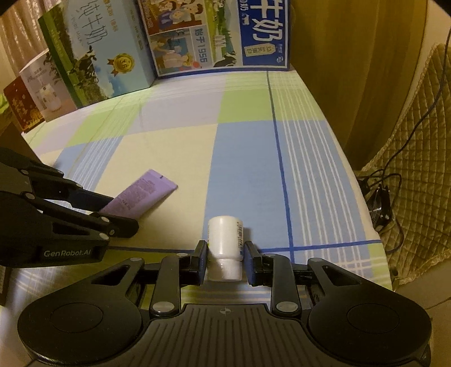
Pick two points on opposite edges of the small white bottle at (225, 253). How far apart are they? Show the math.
Actual span: about 4.3 cm
Endpoints: (225, 215), (225, 281)
Span in pixels = 281 - 215 = 66 px
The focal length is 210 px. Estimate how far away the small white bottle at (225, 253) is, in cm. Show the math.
Depth = focal length * actual span / span in pixels = 210 * 4.3 / 66 = 13.7 cm
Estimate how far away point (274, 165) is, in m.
0.218
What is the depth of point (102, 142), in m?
0.283
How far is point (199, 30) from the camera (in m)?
0.304
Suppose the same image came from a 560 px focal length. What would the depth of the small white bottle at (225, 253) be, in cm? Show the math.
Depth = focal length * actual span / span in pixels = 560 * 4.3 / 66 = 36.5 cm
